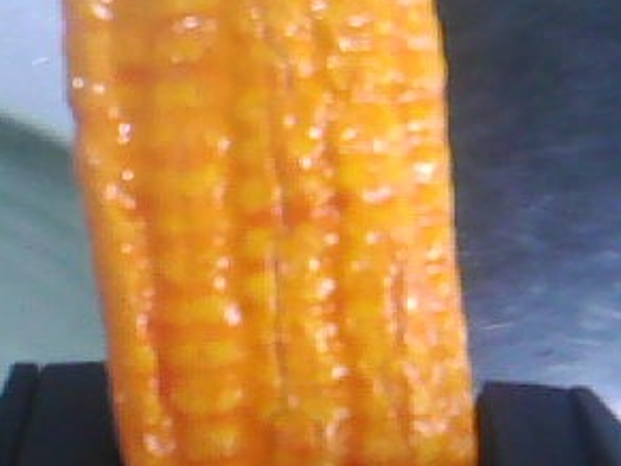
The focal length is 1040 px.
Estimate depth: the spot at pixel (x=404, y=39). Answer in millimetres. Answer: Its depth is about 98 mm.
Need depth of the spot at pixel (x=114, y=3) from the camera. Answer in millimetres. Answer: Depth: 93 mm.
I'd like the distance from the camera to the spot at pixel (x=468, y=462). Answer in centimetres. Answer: Estimated at 9.8 cm.
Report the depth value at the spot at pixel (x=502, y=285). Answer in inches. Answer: It's roughly 7.9 in from the lens.
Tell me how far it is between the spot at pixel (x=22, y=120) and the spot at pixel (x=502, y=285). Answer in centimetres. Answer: 9.6 cm or so.
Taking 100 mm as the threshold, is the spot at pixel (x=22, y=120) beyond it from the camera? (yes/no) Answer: yes
